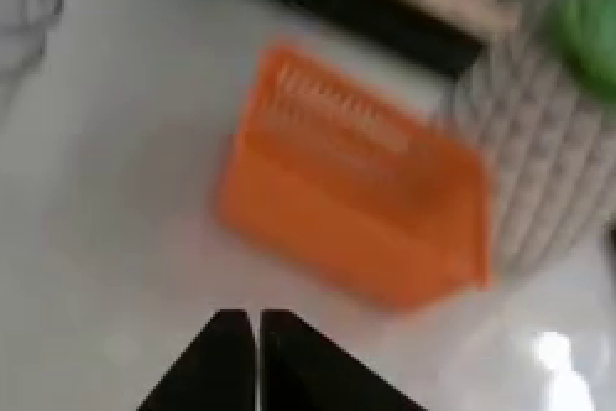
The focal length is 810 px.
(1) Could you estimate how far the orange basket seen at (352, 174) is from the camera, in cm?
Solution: 50.8 cm
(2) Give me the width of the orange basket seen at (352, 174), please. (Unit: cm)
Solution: 16.0 cm
